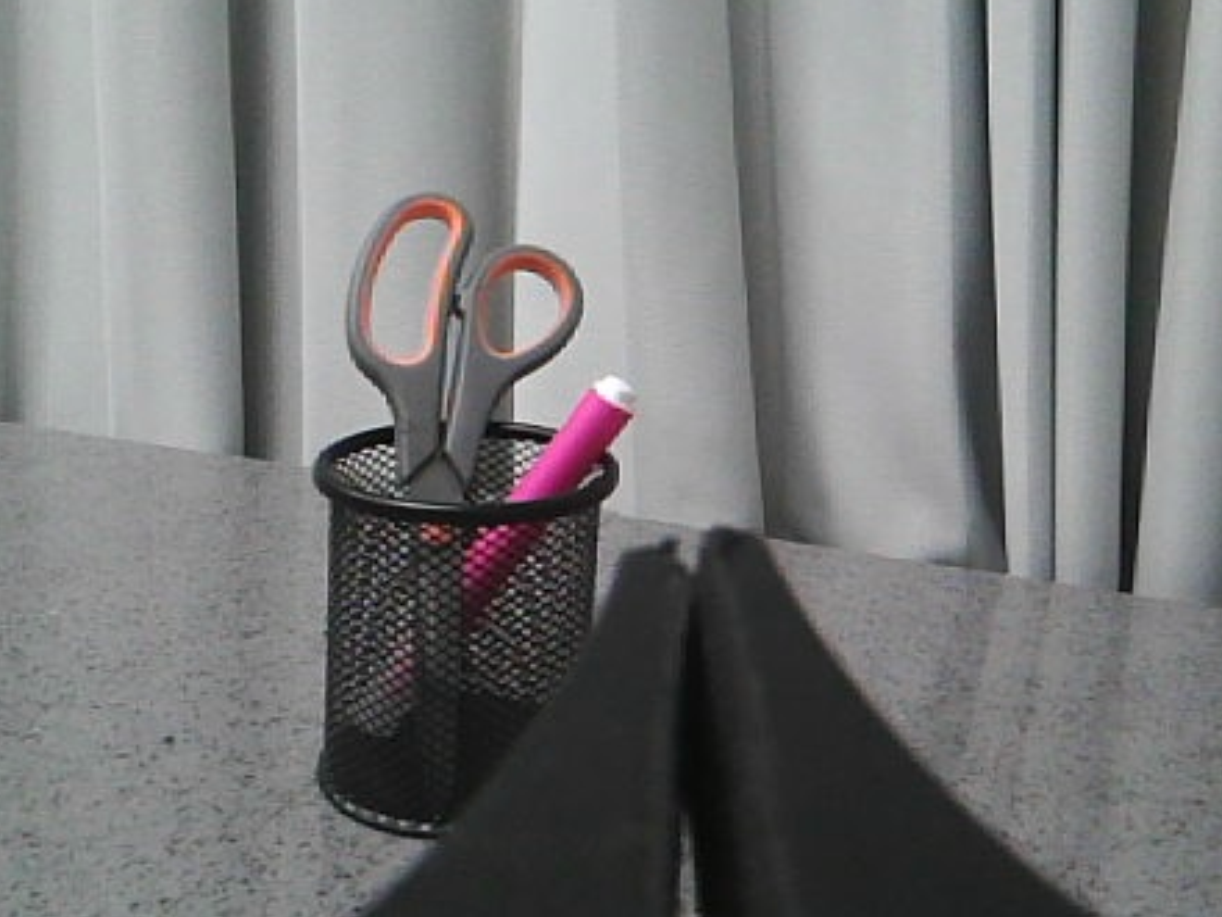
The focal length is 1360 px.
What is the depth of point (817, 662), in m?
0.090
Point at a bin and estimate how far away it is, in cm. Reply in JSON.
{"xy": [415, 648], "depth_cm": 38.1}
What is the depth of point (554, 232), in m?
0.663
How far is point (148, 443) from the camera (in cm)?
73.4
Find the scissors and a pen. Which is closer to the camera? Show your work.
Scissors: at (459, 332), depth ≈ 45.8 cm
Pen: at (556, 471), depth ≈ 41.5 cm
Compare the depths: 41.5 < 45.8
Closer to the camera: pen
